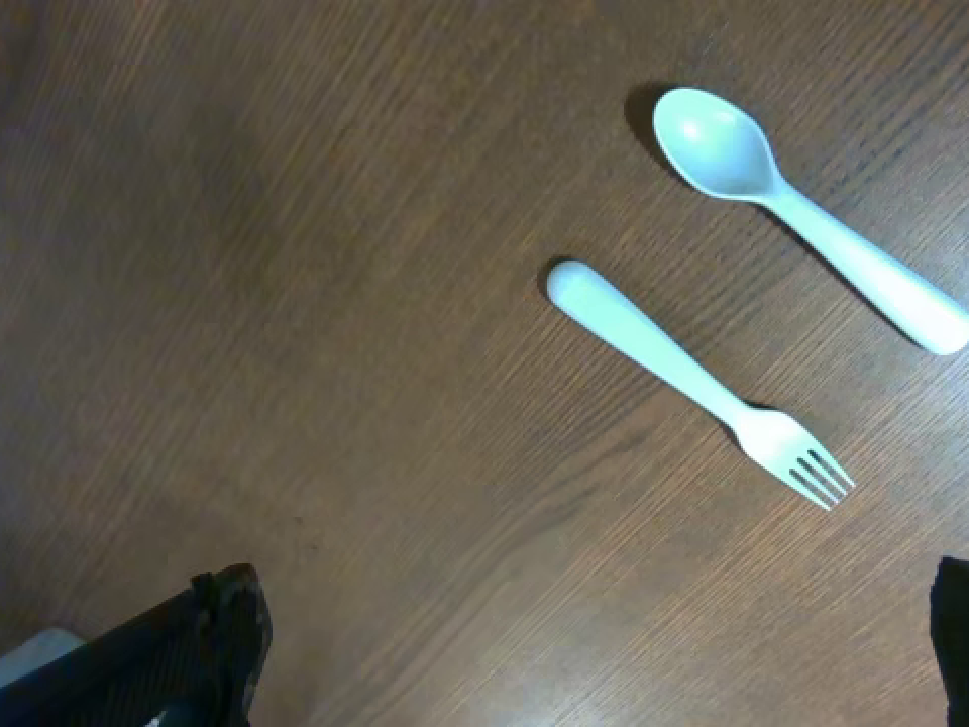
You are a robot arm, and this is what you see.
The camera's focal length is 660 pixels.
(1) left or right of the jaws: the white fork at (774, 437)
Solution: right
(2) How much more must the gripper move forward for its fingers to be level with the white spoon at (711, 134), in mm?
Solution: 199
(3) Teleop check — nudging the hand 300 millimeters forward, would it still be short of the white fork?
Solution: Nope.
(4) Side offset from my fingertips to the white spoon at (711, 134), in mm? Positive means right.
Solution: +50
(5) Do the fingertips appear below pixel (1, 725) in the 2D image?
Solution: Nope.
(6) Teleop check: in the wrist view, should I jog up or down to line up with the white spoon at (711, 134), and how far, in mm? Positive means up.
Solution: +46
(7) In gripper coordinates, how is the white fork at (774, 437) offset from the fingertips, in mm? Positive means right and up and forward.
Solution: [+85, -81, +180]
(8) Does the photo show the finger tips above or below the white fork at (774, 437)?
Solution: Below.
